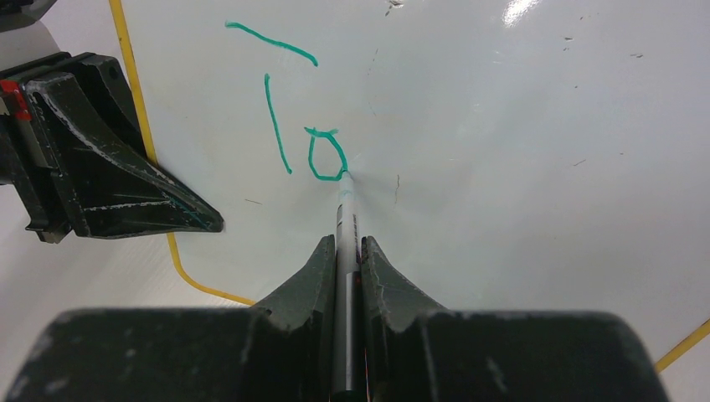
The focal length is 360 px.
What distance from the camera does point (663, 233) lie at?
19.9 centimetres

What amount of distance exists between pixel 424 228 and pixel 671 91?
0.446 feet

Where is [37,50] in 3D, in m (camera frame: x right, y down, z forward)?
(-0.175, -0.084, 0.199)

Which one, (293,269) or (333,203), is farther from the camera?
(293,269)

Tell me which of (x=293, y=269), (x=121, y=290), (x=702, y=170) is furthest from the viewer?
(x=121, y=290)

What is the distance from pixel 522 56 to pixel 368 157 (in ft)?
0.293

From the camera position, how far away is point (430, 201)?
216 millimetres

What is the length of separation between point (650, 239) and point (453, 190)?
0.374 ft

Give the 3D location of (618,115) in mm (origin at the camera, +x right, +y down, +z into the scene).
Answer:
(122, -40, 166)

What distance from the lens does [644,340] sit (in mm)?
255

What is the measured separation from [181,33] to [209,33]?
1.6cm

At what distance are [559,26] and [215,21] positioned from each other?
0.508 feet

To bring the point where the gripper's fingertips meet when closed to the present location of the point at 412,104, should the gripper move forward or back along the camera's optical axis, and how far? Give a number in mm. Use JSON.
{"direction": "forward", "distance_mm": 31}

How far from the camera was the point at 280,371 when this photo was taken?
5.0 centimetres

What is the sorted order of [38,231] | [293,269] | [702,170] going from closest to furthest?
[702,170], [38,231], [293,269]

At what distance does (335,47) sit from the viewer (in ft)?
0.559

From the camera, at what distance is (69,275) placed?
325 mm

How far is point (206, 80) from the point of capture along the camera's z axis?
0.634ft

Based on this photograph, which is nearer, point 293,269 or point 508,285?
point 508,285

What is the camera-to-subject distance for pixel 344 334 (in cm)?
9.4

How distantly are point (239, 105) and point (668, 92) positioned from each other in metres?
0.204

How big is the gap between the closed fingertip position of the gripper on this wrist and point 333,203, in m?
0.083

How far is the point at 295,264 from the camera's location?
0.272m

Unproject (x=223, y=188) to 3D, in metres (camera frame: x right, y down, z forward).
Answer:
(-0.085, -0.009, 0.238)

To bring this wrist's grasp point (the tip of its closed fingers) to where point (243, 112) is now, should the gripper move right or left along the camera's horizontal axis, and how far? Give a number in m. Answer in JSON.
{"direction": "left", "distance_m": 0.059}

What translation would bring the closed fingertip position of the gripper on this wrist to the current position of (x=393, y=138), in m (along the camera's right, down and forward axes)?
(0.023, -0.051, 0.045)
